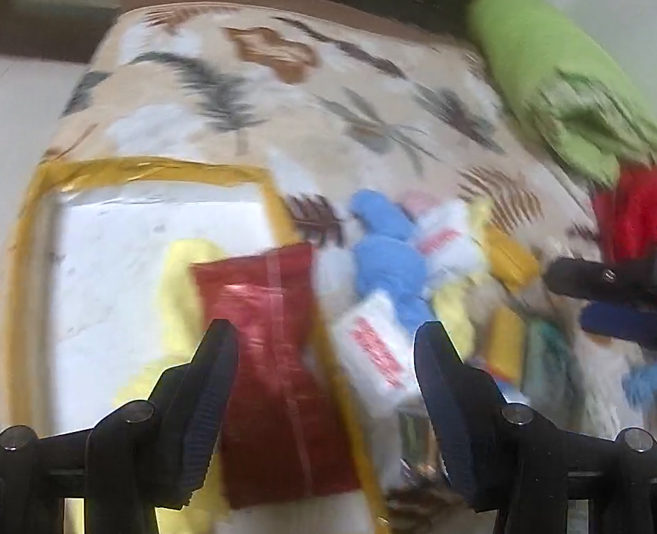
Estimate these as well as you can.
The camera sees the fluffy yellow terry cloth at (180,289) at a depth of 26.1 cm.
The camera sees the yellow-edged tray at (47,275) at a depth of 25.2 cm.
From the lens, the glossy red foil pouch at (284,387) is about 24.3 cm away.
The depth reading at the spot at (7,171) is 74.0 cm.
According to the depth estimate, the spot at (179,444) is 7.6 cm from the camera.
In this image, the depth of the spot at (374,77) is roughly 57.6 cm.
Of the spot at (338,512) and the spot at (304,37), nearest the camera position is the spot at (338,512).
